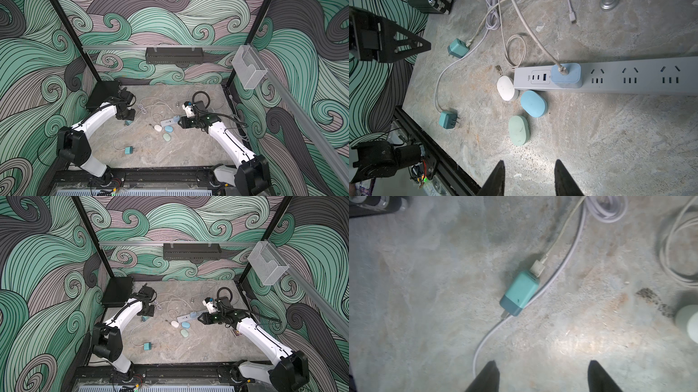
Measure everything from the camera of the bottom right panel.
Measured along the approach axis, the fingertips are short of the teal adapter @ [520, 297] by 85 mm.
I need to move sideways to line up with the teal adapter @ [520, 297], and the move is 24 mm left.
